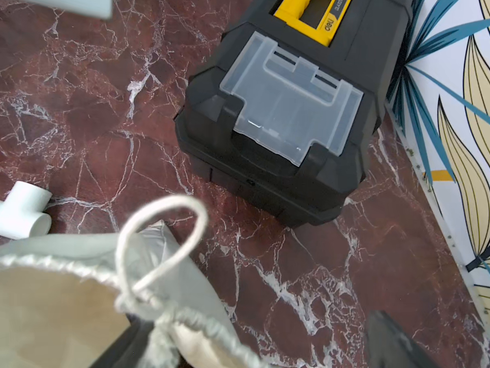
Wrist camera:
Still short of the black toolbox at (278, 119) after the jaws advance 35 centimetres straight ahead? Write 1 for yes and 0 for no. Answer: 0
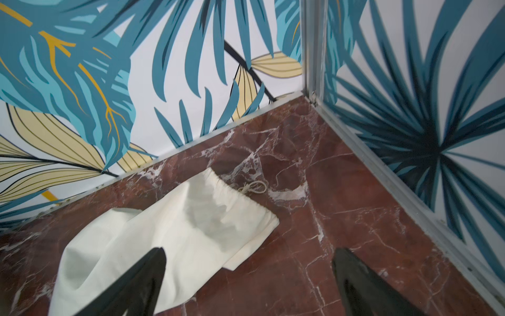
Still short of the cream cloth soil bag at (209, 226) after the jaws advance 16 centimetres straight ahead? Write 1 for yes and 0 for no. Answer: 0
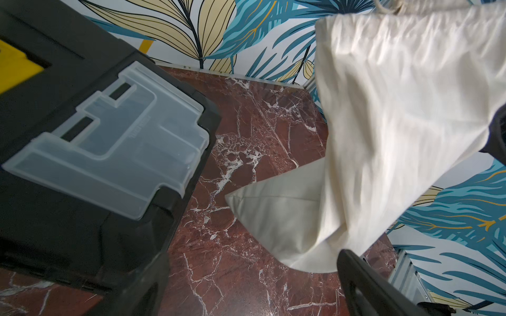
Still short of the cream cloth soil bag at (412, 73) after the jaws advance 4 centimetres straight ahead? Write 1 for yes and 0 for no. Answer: 1
